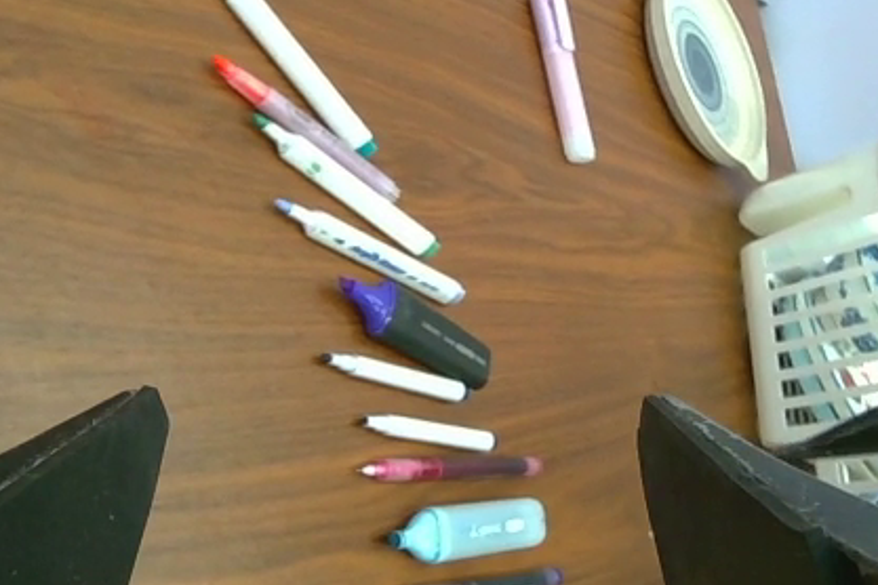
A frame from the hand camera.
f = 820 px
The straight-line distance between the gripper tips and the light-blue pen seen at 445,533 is 226 mm.
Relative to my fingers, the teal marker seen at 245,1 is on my left.
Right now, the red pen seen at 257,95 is 231 mm from the gripper tips.
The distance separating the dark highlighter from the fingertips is 215 mm.
